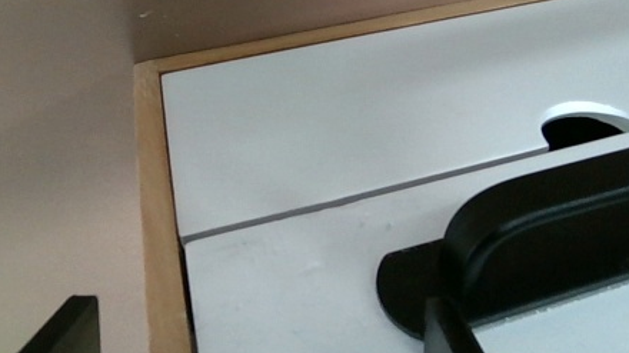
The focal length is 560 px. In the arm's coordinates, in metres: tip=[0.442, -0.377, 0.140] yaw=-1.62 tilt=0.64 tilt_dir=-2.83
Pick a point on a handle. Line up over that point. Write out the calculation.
Handle: pixel (582, 222)
Spot straight below the gripper: (200, 51)
Error right in the image ≈ 0.097 m
Error up in the image ≈ 0.017 m, after correcting for the viewing angle (in raw pixels, the point is below the landing spot)
Image right, in the arm's axes = (cos(yaw), sin(yaw)) = (cos(-1.62), sin(-1.62)) = (-0.049, -0.999)
Image up, in the arm's axes = (-sin(yaw), cos(yaw)) = (0.999, -0.049)
Move = error right × image right + error up × image up = 0.097 × (-0.049, -0.999) + 0.017 × (0.999, -0.049) = (0.012, -0.098) m
Goal = tip + move = (0.442, -0.377) + (0.012, -0.098) = (0.454, -0.475) m
Distance to move = √(0.012² + (-0.098)²) = 0.099 m
Lined up before moving (within 0.02 m)? 0.099 ≥ 0.02, so no
